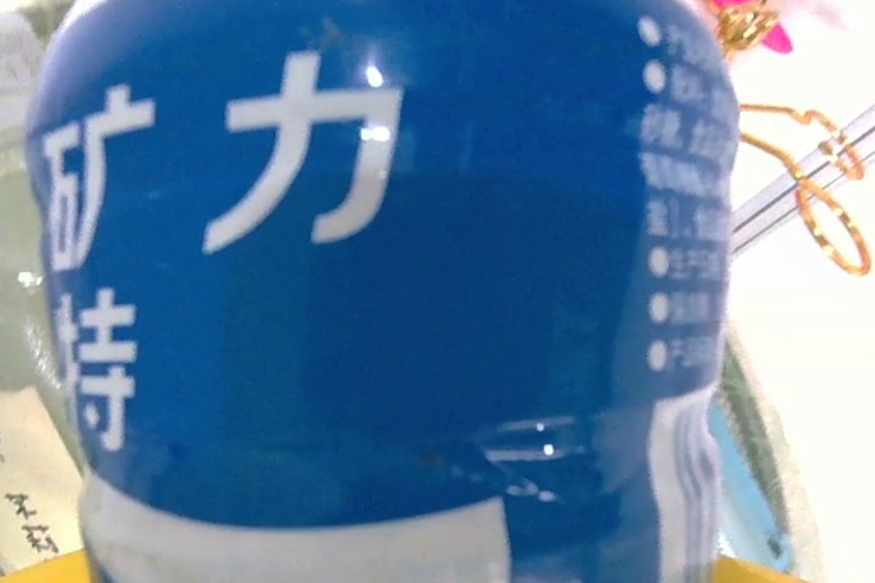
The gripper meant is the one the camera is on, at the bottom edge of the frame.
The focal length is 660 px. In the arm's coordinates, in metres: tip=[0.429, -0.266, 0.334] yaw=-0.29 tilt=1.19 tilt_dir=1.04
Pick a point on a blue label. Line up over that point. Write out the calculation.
Blue label: pixel (382, 340)
Where the gripper would land: (420, 559)
Error right in the picture ≈ -0.028 m
Error up in the picture ≈ 0.001 m
Picture right, in the arm's axes = (cos(yaw), sin(yaw)) = (cos(-0.29), sin(-0.29)) = (0.958, -0.286)
Picture up, in the arm's axes = (-sin(yaw), cos(yaw)) = (0.286, 0.958)
Move = error right × picture right + error up × picture up = -0.028 × (0.958, -0.286) + 0.001 × (0.286, 0.958) = (-0.027, 0.009) m
Goal = tip + move = (0.429, -0.266) + (-0.027, 0.009) = (0.402, -0.257) m
Distance to move = √((-0.027)² + 0.009²) = 0.028 m
Lined up already (within 0.02 m)? 0.028 ≥ 0.02, so no
